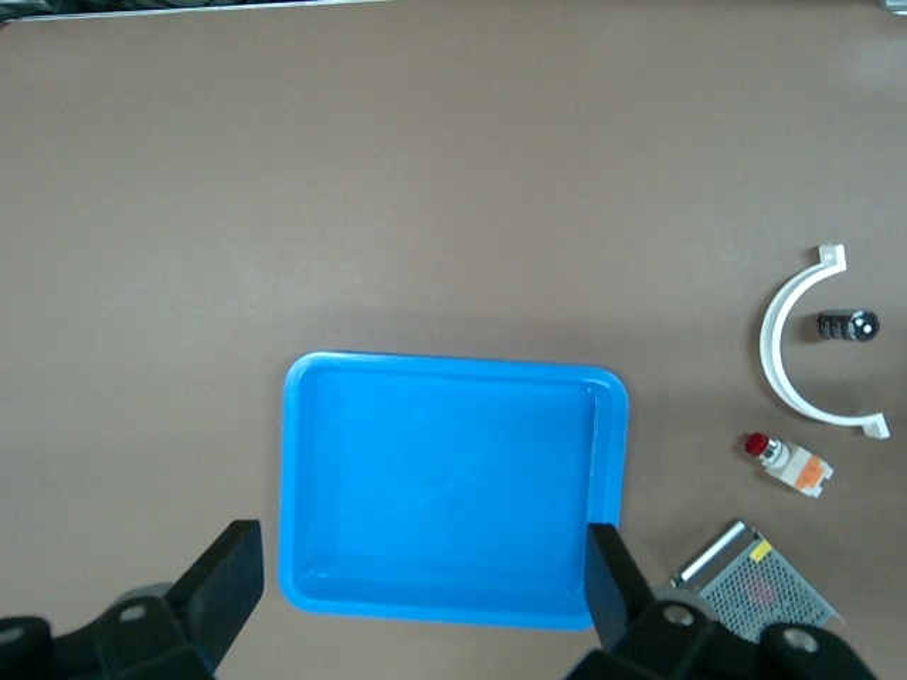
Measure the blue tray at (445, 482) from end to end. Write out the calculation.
Real size ≈ 33.3 cm
Edge pixels: (282, 480), (620, 500)
Apparent size = √((620 − 282)² + (500 − 480)²) = 339 px
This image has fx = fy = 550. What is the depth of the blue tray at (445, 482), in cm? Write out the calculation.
Distance from the camera = focal length × real size / apparent size = 550 × 33.3 / 339 = 54.0 cm
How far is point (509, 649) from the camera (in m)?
0.58
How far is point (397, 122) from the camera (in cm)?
54.6
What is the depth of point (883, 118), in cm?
54.0
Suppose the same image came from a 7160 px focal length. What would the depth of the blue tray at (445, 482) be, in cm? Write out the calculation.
Distance from the camera = focal length × real size / apparent size = 7160 × 33.3 / 339 = 703.3 cm
